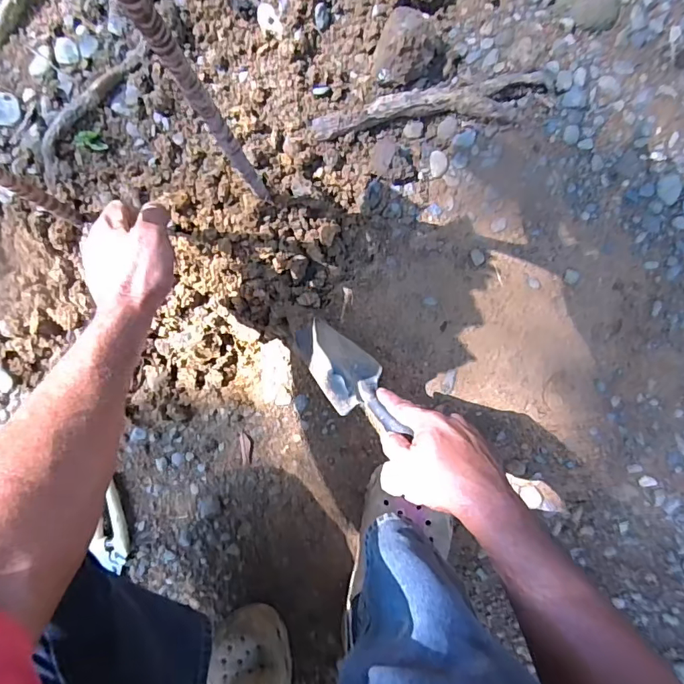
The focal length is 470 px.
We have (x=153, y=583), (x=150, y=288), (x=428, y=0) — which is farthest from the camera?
(x=153, y=583)

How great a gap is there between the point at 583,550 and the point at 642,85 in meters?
0.55

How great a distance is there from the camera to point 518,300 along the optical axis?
564 mm

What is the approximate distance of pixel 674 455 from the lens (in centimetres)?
56.0

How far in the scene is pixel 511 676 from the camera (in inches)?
9.48

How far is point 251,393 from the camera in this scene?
1.949ft

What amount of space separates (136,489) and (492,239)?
53.5 centimetres

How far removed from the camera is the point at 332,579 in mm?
581

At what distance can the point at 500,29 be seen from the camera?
530 mm

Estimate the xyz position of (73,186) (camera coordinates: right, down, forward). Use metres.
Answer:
(-0.306, -0.178, 0.532)

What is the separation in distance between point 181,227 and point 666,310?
577 mm

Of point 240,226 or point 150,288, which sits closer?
point 150,288

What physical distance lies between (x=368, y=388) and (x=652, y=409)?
0.35m

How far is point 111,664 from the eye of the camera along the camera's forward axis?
35.6cm

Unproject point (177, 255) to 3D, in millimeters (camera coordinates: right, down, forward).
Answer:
(-189, -99, 537)

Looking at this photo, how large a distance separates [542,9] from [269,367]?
0.52 m

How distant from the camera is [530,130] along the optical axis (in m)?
0.55

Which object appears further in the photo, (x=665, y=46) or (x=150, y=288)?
(x=665, y=46)

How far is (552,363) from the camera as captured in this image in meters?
0.57

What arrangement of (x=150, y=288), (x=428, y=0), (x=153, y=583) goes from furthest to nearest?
(x=153, y=583) → (x=428, y=0) → (x=150, y=288)

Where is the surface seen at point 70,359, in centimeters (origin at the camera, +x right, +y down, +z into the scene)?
(-19.8, 1.2, 34.0)

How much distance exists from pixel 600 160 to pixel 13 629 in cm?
66.5
